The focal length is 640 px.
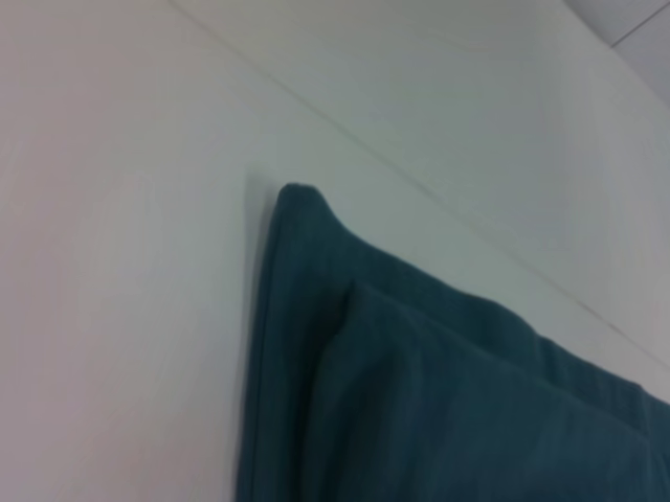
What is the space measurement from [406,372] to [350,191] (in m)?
0.102

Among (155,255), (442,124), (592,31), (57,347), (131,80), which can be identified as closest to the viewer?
(57,347)

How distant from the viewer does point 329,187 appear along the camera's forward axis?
29.5 cm

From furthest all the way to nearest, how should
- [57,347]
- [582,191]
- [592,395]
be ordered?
1. [582,191]
2. [592,395]
3. [57,347]

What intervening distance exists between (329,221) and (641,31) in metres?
0.789

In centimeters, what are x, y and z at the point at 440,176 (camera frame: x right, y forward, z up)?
(6.5, 37.2, 4.6)

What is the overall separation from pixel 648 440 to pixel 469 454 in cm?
18.1

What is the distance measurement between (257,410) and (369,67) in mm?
246

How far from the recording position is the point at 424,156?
1.220ft

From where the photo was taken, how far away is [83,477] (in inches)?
6.32

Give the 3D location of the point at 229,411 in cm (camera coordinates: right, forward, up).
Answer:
(-3.0, 19.8, -4.8)

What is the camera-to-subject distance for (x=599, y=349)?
1.284 ft

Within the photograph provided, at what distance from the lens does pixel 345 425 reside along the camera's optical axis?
21.3cm

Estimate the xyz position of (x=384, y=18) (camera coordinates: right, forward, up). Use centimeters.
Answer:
(3.9, 43.7, 16.2)

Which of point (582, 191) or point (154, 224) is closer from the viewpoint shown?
point (154, 224)

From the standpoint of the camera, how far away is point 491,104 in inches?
19.18

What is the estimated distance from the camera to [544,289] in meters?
0.386

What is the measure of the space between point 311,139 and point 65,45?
4.54 inches

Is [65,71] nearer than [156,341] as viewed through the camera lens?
No

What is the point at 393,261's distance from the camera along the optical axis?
287mm

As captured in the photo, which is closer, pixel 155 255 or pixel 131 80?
pixel 155 255

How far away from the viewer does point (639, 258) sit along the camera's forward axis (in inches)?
20.75

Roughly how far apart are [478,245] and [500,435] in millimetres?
126
